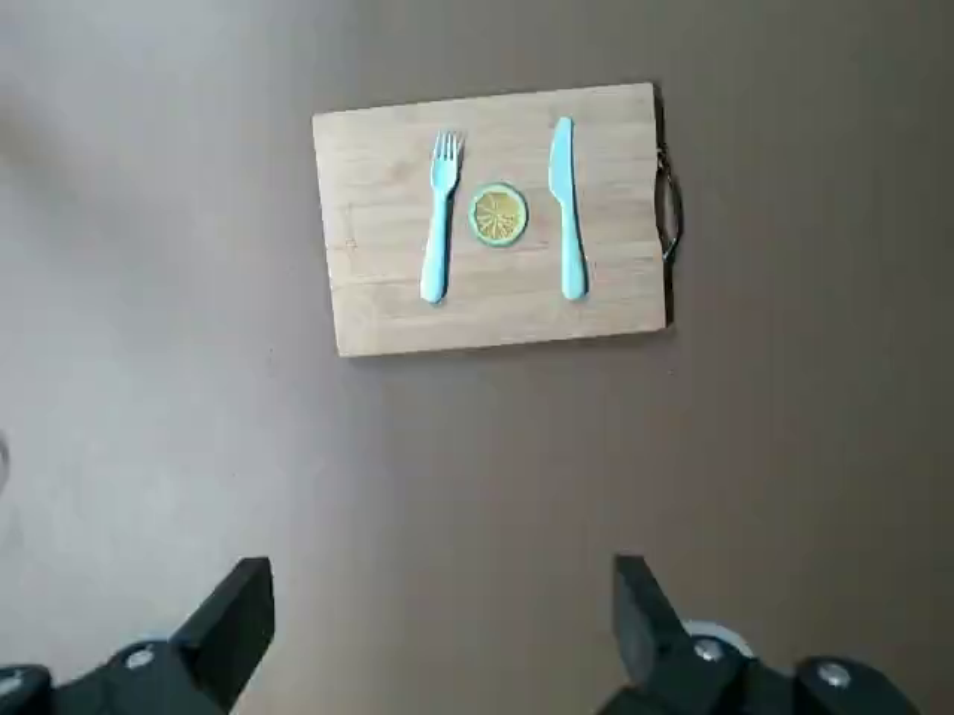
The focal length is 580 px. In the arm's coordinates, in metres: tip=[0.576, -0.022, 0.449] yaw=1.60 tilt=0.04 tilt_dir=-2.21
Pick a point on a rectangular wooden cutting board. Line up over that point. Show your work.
Rectangular wooden cutting board: pixel (504, 298)
Spot straight below the gripper: (484, 372)
Offset right in the image ~ 0.020 m
Offset up in the image ~ 0.076 m
Image right, in the arm's axes = (cos(yaw), sin(yaw)) = (cos(1.60), sin(1.60)) = (-0.029, 1.000)
Image up, in the arm's axes = (-sin(yaw), cos(yaw)) = (-1.000, -0.029)
Move = offset right * image right + offset up * image up = 0.020 * (-0.029, 1.000) + 0.076 * (-1.000, -0.029) = (-0.077, 0.018) m
Target = tip + move = (0.576, -0.022) + (-0.077, 0.018) = (0.499, -0.004) m
Length of the move = sqrt((-0.077)**2 + 0.018**2) = 0.079 m
Lined up to begin with (within 0.02 m)? 0.079 >= 0.02, so no
